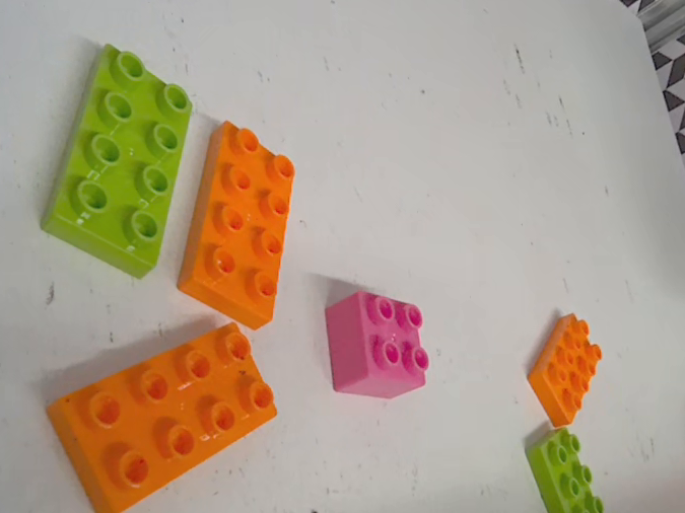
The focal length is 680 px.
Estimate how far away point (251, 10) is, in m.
0.28
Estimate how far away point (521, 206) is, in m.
0.41
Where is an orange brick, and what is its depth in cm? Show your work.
Pixel: (160, 419)
Opposite edges: (140, 362), (192, 469)
Span in pixels = sqrt((192 - 140)^2 + (469 - 362)^2) = 119 px
Real span: about 3.2 cm
Depth = focal length * real span / span in pixels = 680 * 3.2 / 119 = 18.3 cm
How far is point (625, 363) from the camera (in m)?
0.45
